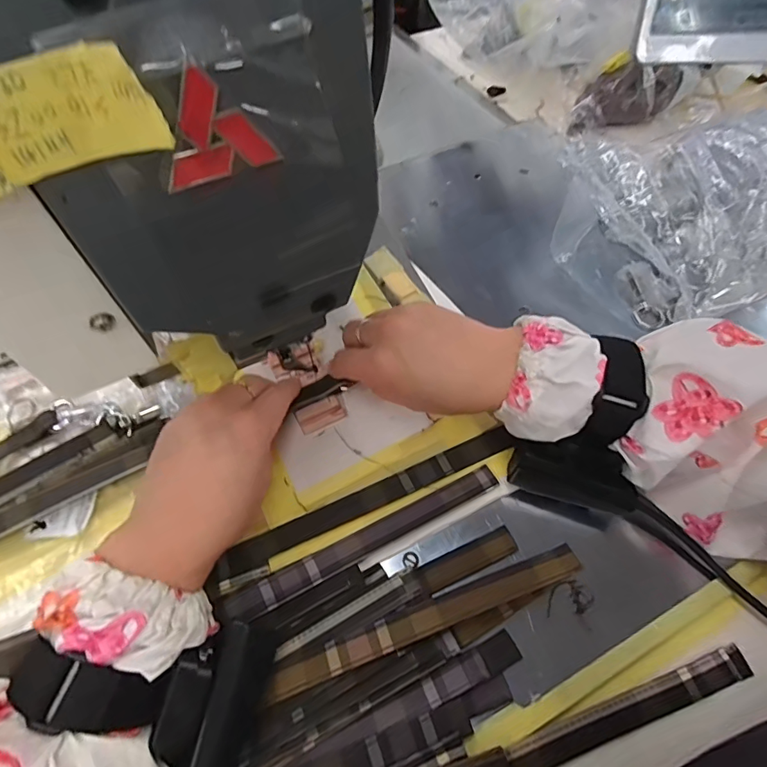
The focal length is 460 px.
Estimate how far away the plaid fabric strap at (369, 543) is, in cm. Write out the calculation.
Opposite edges: (223, 615), (497, 479)
Real size ≈ 18.2 cm
Size in the image = √((497 − 223)² + (615 − 479)²) = 306 px
Distance = focal length × real size ÷ size in the image = 460 × 18.2 ÷ 306 = 27.4 cm
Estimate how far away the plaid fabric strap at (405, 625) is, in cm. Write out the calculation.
Opposite edges: (270, 687), (576, 556)
Real size ≈ 17.3 cm
Size in the image = √((576 − 270)² + (687 − 556)²) = 333 px
Distance = focal length × real size ÷ size in the image = 460 × 17.3 ÷ 333 = 23.9 cm
